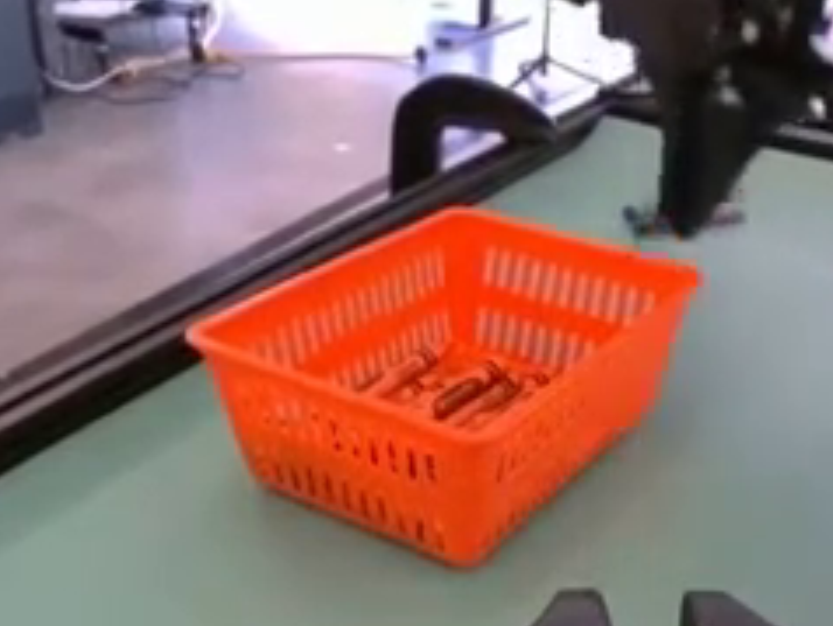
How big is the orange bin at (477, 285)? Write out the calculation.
Actual size ~ 17.0 cm
Edge pixels: (260, 477), (697, 279)
Size in the image = sqrt((697 - 260)**2 + (477 - 279)**2) = 480 px
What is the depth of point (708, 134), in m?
0.46
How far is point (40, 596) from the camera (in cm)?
33.3
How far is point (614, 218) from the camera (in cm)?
62.5
